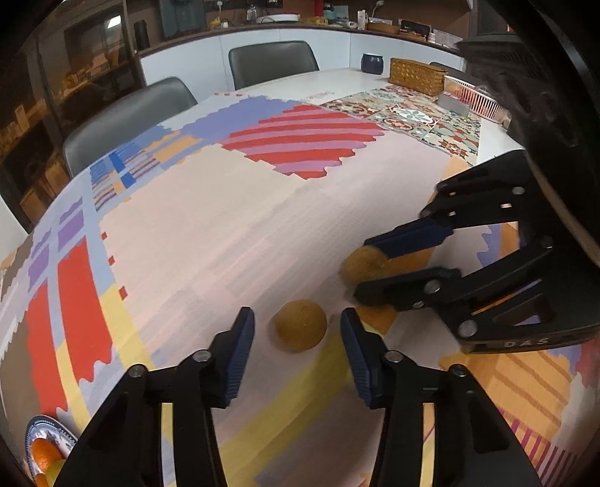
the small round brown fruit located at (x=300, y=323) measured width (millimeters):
27
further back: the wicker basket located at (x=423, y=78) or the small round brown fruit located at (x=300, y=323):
wicker basket
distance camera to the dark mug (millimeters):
607
